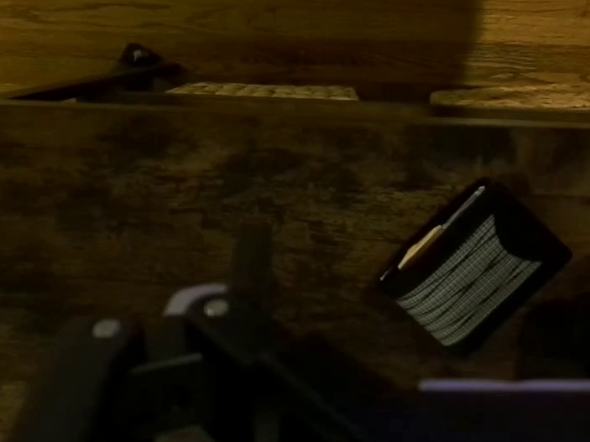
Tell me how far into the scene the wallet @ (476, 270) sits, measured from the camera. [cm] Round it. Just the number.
43
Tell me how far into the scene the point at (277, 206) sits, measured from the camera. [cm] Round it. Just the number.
45
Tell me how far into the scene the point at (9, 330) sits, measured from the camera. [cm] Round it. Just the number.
50
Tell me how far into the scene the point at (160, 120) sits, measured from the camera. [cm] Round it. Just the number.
44
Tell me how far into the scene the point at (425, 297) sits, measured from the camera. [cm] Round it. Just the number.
44
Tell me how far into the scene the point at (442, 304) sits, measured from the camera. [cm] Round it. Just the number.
44
